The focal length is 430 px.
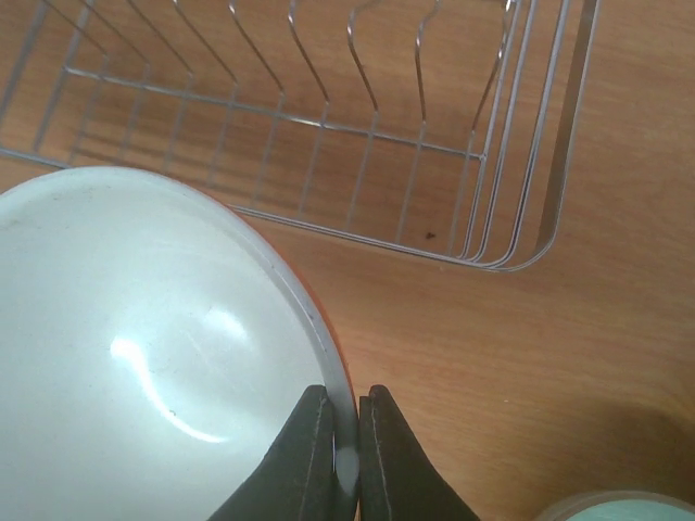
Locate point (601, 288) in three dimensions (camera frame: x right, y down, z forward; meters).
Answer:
(0.159, 0.019, 0.262)

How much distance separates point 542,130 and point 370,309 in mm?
163

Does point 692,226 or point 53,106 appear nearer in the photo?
point 692,226

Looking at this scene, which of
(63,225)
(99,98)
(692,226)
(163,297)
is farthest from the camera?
(99,98)

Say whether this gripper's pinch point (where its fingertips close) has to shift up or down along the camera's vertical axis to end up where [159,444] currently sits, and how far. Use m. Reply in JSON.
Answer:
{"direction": "down", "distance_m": 0.026}

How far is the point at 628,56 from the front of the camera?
284mm

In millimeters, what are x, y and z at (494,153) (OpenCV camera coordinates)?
(99, -68, 279)

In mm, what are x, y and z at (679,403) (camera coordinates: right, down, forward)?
(198, 86, 250)

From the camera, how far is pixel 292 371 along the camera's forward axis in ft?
0.412

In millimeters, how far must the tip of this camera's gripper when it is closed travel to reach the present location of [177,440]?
74

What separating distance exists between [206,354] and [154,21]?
283 millimetres

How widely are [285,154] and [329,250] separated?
7.2cm

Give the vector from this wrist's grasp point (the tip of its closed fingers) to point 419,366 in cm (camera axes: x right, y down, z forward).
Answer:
(4.5, 3.3, 16.5)

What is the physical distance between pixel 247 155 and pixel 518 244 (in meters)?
0.187

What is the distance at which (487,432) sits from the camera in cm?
25.3

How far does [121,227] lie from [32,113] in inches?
10.54

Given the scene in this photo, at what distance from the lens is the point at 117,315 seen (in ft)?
0.434

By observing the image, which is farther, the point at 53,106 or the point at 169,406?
the point at 53,106

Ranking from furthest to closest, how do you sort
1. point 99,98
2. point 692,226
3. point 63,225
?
point 99,98, point 692,226, point 63,225

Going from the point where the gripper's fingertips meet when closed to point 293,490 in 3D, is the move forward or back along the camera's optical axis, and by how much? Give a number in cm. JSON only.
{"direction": "back", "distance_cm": 4.1}

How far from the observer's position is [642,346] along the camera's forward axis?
0.838 feet

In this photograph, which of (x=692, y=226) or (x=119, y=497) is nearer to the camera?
(x=119, y=497)

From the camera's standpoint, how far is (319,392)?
8.7cm

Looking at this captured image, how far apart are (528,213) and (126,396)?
0.243 meters

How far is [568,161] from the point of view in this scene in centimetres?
27.5

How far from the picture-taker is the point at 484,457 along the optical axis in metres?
0.251

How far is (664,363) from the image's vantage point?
0.253m
